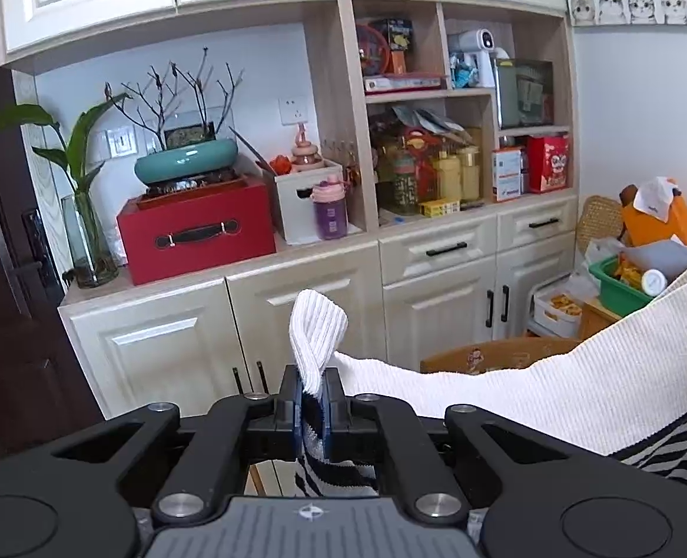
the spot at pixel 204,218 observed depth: 106cm
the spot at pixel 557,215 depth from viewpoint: 144cm
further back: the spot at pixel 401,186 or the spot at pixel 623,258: the spot at pixel 401,186
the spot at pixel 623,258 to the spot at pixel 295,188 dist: 92cm
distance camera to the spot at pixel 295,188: 117cm
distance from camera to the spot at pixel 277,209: 121cm
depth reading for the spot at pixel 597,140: 131cm
